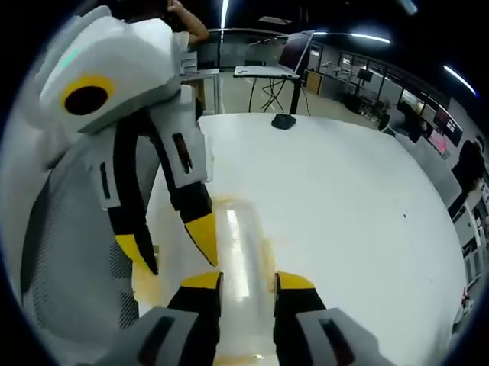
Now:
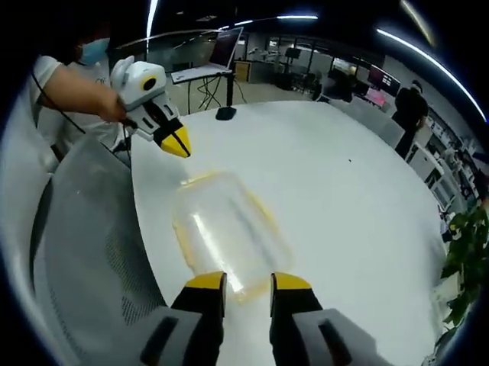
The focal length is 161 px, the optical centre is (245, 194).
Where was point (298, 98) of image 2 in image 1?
[364, 124]
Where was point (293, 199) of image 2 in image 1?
[325, 252]
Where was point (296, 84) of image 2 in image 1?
[365, 108]
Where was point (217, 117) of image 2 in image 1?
[273, 124]
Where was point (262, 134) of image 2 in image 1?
[317, 156]
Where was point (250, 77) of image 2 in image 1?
[321, 90]
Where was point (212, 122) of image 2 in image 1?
[267, 127]
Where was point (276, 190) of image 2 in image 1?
[310, 234]
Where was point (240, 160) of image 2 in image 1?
[281, 182]
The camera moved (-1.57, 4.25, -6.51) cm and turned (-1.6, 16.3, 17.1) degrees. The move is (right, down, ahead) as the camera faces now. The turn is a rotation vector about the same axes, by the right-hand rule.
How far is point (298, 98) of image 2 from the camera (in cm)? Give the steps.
Match in image 1: (364, 124)
Lens distortion: too large to triangulate
Depth ~ 313.3 cm
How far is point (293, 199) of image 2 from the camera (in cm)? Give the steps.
Match in image 1: (325, 252)
Lens distortion: too large to triangulate
Depth ~ 31.6 cm
